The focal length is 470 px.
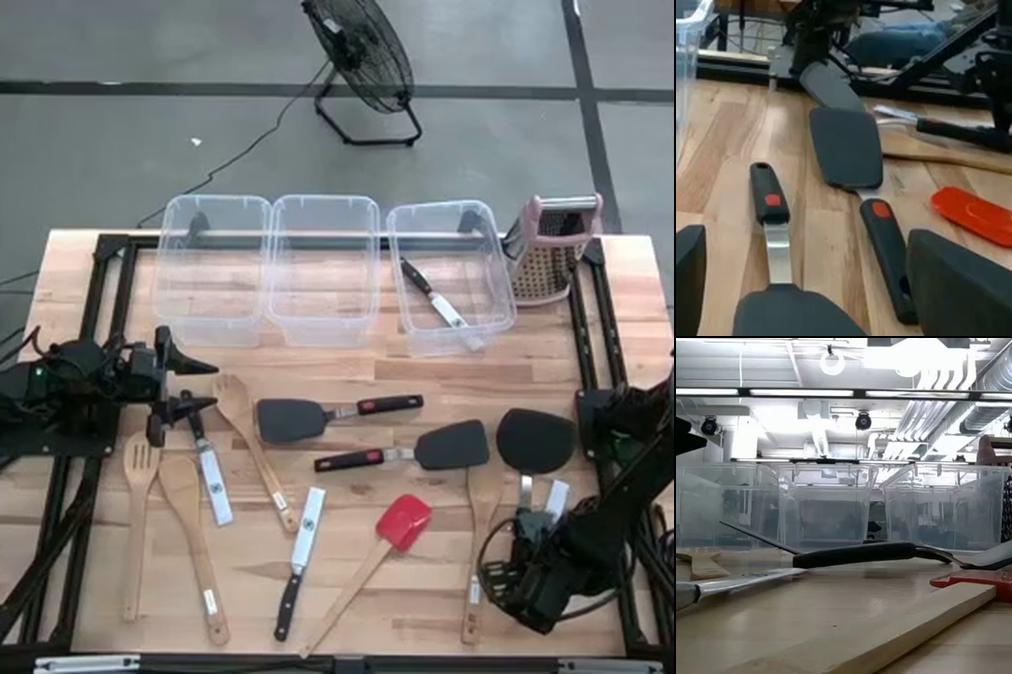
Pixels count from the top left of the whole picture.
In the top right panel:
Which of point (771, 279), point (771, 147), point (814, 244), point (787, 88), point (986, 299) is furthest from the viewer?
point (787, 88)

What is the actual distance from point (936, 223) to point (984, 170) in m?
0.158

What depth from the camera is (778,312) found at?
28.5 cm

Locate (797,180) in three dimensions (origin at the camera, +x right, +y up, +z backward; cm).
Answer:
(-4.9, -1.3, -47.7)

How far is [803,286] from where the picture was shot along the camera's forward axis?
33.6cm

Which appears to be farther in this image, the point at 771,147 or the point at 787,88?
the point at 787,88

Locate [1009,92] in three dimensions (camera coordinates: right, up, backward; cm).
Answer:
(19.5, 9.0, -59.6)

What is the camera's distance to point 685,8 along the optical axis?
53.3 centimetres

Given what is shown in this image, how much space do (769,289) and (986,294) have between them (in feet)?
0.857

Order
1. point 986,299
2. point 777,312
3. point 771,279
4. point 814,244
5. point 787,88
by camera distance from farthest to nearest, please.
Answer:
1. point 787,88
2. point 814,244
3. point 771,279
4. point 777,312
5. point 986,299

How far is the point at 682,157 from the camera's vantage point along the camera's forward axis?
482 mm

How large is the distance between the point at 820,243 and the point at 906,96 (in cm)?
44.7

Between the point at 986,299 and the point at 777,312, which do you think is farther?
the point at 777,312

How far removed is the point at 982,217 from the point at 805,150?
0.206 m

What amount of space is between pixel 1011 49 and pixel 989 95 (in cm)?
6.1

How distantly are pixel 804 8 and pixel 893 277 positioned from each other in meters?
0.490

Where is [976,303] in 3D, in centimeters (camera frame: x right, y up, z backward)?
(2.2, -2.3, -8.2)

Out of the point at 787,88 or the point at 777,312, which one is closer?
the point at 777,312

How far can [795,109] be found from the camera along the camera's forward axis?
2.166 ft

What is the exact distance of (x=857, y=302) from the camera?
0.332 meters

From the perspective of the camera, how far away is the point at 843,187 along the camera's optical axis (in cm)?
47.7

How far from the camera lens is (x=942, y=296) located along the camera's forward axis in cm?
9.3

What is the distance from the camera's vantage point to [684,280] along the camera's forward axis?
80 millimetres
